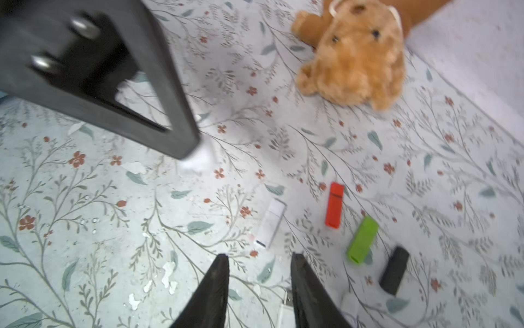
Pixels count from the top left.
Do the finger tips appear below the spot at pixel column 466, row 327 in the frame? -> No.
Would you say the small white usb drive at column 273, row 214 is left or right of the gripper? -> From what I can see, right.
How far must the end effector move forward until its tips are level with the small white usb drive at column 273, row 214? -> Roughly 11.4 centimeters.
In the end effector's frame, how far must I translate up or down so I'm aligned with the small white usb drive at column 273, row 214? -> It's 7.0 centimeters down in the gripper's frame.
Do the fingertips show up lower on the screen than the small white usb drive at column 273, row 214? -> Yes.
